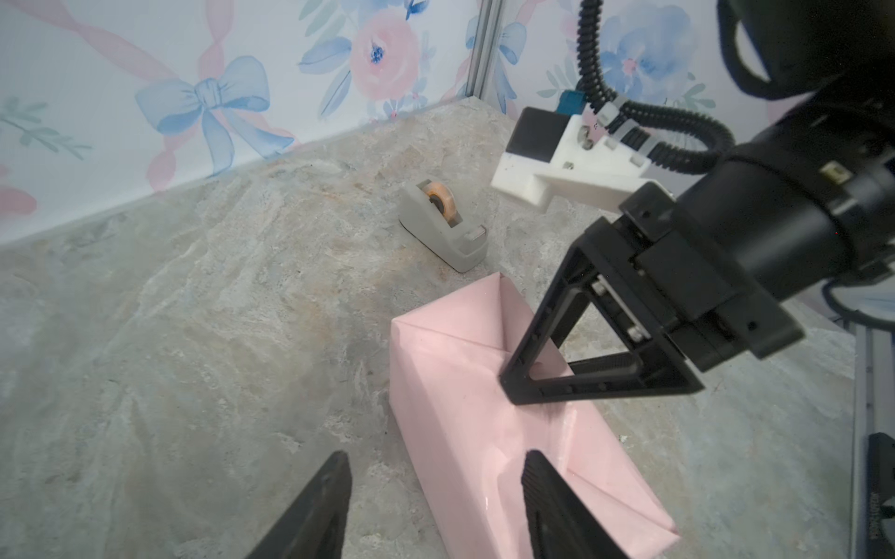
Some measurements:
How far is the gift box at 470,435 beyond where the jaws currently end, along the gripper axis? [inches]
That'd be 1.6 inches.
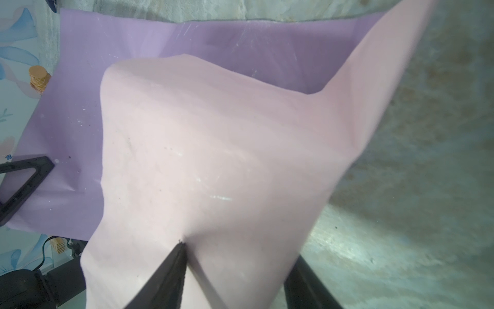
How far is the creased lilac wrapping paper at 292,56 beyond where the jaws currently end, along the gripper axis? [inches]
That'd be 3.0 inches.
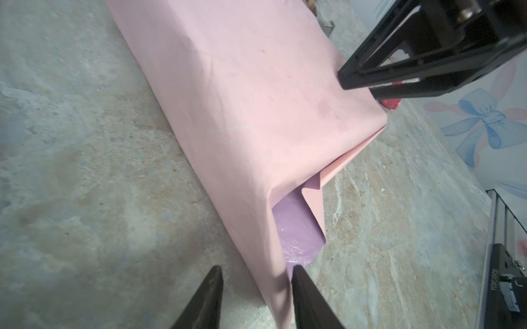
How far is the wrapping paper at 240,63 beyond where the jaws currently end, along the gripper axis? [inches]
That'd be 1.9 inches.
